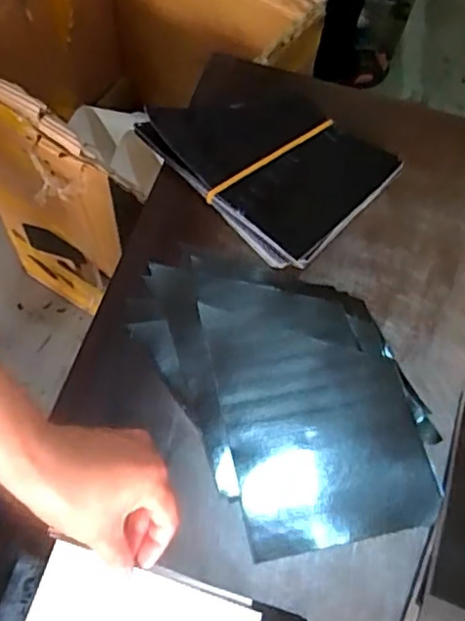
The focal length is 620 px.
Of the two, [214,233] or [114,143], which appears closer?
[214,233]

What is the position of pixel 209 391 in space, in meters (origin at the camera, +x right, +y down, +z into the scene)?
(-0.019, 0.060, 0.484)

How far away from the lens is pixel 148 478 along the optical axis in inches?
15.18

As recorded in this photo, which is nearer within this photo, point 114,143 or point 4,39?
point 4,39

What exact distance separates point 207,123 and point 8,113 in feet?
1.207

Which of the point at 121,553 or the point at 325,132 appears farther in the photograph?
the point at 325,132

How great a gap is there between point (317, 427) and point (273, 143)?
0.880 feet

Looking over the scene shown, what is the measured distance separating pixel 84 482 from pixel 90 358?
147mm

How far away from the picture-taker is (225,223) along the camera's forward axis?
1.804 ft

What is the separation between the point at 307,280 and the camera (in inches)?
21.10

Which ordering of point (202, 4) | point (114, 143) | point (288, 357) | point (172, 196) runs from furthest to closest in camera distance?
1. point (114, 143)
2. point (202, 4)
3. point (172, 196)
4. point (288, 357)

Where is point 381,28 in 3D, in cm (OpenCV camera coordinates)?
(39.6, -76.4, 162.6)

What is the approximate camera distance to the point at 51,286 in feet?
4.338

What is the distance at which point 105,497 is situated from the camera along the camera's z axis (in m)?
0.370

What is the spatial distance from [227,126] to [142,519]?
353 mm

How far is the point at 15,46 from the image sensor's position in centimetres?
90.1

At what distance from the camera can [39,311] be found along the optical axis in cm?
134.0

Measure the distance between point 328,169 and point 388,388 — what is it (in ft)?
0.653

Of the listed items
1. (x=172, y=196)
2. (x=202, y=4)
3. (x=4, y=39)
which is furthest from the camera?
(x=202, y=4)

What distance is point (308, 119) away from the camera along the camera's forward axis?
57.8 cm

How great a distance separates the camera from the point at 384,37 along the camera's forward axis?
165.8 centimetres

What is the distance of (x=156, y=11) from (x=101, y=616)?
98.3 centimetres

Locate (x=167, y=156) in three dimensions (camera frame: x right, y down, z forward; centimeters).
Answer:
(-6.0, -14.4, 55.2)
